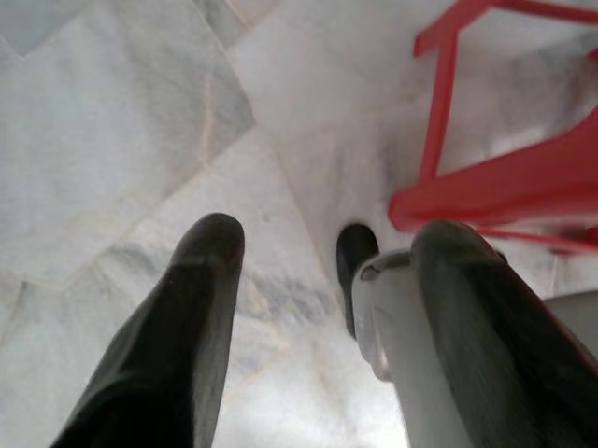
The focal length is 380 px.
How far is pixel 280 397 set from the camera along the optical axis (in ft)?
2.078

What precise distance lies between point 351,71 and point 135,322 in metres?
0.623

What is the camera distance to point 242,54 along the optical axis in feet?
2.022

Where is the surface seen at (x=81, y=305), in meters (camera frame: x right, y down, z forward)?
(-0.364, 0.139, 0.626)

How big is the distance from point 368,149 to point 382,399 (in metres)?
0.418

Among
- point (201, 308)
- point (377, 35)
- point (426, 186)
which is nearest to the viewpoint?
point (201, 308)

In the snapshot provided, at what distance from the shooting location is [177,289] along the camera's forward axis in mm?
68

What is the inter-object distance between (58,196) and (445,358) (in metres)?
0.690

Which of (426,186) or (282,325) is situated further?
(282,325)

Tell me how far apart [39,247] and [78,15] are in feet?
1.262

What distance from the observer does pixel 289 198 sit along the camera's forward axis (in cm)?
62.4

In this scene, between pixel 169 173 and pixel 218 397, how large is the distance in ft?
1.922

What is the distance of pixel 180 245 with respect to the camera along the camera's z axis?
0.286 ft

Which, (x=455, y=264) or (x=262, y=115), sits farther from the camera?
(x=262, y=115)

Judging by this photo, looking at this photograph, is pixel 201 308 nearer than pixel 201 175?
Yes

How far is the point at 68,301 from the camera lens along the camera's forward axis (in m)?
0.625

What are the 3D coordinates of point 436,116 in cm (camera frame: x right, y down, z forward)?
(18.1, -14.2, 50.9)

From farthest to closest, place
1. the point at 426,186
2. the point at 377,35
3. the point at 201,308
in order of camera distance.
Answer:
the point at 377,35 > the point at 426,186 > the point at 201,308

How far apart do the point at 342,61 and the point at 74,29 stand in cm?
43.9

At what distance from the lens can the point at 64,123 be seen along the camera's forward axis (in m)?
0.618

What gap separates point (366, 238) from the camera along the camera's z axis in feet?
1.965

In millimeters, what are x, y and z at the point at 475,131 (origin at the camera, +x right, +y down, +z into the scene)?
(285, -149, 624)

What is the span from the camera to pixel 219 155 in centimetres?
62.0
